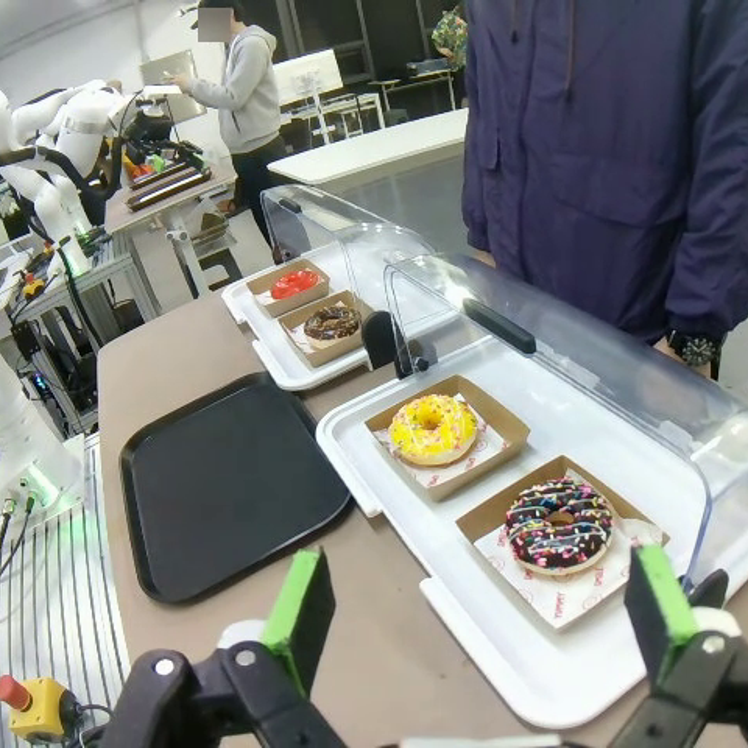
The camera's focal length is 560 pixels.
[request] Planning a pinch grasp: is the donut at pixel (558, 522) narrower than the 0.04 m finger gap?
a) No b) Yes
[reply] a) No
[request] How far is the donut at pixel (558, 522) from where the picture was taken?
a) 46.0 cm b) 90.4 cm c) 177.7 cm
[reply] a) 46.0 cm
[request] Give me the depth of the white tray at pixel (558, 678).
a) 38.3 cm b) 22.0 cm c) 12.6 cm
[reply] a) 38.3 cm
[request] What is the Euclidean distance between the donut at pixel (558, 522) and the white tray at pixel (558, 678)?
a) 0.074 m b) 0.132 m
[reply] b) 0.132 m
